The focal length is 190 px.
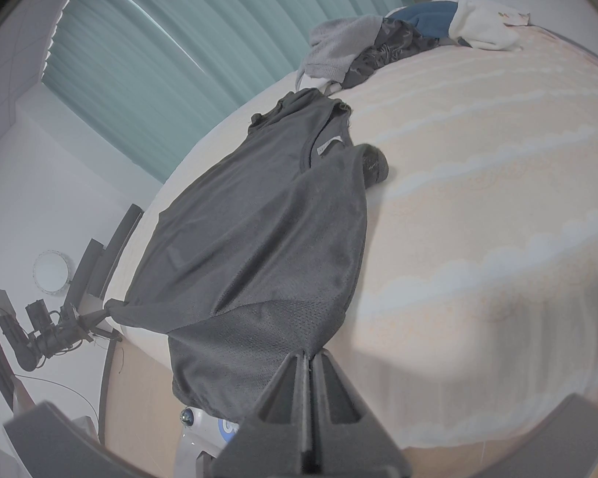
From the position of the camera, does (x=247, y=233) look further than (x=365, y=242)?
Yes

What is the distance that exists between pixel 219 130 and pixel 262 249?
0.976m

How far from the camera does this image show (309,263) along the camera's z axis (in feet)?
0.440

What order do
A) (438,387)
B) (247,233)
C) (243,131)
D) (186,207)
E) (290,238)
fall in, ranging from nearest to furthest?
1. (438,387)
2. (290,238)
3. (247,233)
4. (186,207)
5. (243,131)

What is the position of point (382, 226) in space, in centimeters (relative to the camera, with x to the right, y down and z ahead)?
(5.4, -0.8, 11.9)

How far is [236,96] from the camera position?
1381 millimetres

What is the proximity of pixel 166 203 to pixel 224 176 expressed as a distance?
449 mm

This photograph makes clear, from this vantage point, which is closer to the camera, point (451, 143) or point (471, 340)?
point (471, 340)

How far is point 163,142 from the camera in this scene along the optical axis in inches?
69.53

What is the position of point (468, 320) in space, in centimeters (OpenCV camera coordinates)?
(8.0, 3.7, 6.6)

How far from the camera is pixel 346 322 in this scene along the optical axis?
10.0cm

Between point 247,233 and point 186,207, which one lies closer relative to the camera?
point 247,233

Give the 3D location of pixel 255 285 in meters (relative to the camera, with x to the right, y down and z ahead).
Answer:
(-0.036, 0.038, 0.155)

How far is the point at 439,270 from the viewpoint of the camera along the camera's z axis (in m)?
0.085

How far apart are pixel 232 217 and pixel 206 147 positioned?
74.5 centimetres

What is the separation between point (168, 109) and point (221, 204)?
205.2cm

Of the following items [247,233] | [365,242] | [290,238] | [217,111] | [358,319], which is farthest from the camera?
[217,111]

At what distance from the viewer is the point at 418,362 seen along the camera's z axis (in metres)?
0.070

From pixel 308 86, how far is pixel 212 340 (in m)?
0.438

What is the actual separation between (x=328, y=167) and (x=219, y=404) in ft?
0.737

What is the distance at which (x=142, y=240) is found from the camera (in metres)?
0.599

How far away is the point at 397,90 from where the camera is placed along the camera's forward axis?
0.205 m

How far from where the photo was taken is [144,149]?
5.886ft
